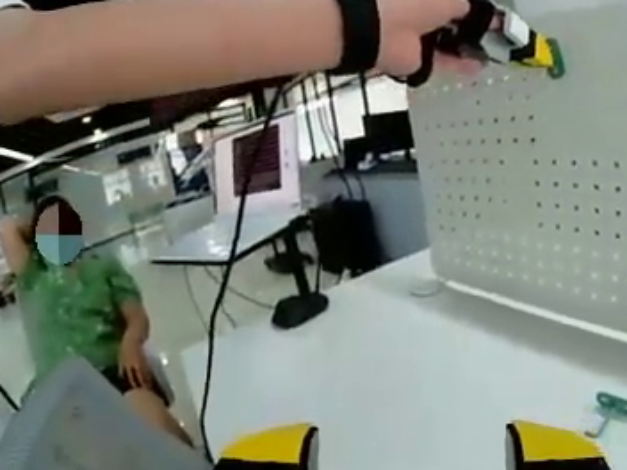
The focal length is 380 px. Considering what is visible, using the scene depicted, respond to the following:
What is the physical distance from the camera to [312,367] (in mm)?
458

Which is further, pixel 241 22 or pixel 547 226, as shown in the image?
pixel 547 226

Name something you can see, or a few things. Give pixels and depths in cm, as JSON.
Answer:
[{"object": "tabletop", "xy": [424, 399], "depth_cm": 34.2}]

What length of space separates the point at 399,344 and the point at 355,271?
2.357 metres

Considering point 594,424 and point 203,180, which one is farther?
point 203,180

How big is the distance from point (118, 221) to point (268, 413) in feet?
18.657

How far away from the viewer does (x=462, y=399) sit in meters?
0.325

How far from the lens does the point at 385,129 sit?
2.931 meters

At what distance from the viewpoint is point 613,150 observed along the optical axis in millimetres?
276

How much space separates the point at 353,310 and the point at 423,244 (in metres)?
1.826

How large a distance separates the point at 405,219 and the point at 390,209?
148mm

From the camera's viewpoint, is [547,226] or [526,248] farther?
[526,248]

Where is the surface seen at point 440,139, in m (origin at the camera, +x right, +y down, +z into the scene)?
(0.176, -0.138, 0.503)

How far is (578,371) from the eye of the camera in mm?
297

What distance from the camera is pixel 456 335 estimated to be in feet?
1.434

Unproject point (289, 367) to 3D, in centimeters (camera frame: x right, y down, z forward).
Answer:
(-3.7, 17.1, 47.2)

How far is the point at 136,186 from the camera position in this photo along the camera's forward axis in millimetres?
5369

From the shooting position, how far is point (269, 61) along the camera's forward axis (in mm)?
203
